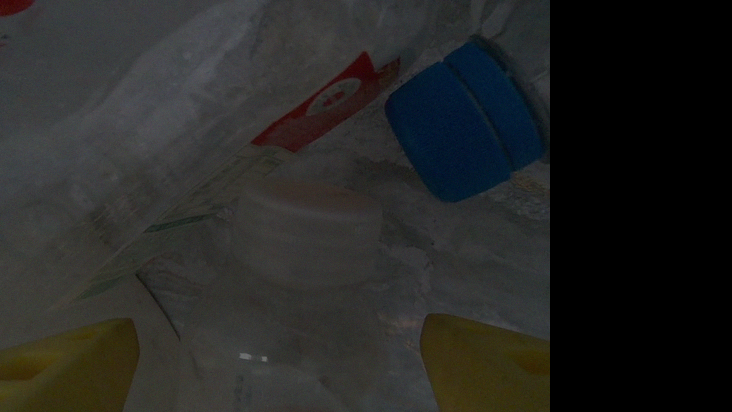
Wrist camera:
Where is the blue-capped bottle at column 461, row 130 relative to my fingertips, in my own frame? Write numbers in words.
right: thirty-four millimetres / up: fifty-eight millimetres / back: five millimetres
